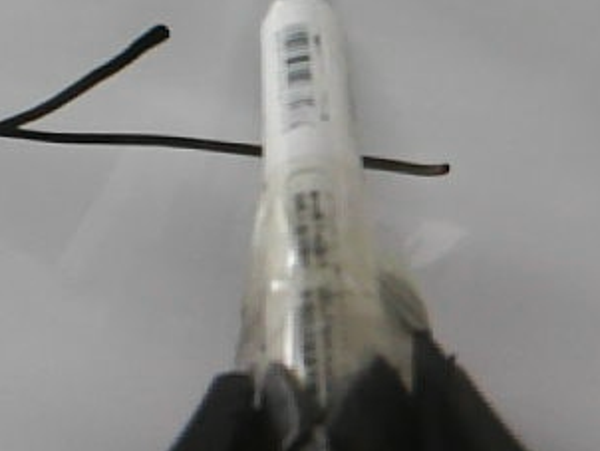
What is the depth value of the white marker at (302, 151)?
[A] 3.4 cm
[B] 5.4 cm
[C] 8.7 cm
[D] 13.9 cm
D
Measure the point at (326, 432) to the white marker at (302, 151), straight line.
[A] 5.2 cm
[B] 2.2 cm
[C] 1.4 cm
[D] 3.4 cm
A
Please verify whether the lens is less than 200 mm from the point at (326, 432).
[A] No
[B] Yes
B
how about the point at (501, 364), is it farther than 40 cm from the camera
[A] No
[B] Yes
A
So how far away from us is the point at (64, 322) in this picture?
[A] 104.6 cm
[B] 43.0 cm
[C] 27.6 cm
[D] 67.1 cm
C
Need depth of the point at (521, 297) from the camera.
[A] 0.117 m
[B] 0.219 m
B
